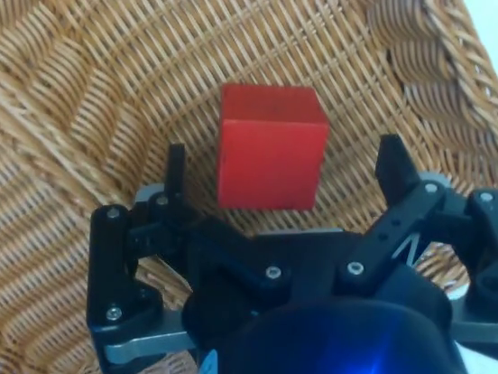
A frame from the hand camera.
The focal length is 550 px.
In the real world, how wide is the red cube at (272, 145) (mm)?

Best guess: 52 mm.

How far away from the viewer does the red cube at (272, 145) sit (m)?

Somewhere near 0.266 m.

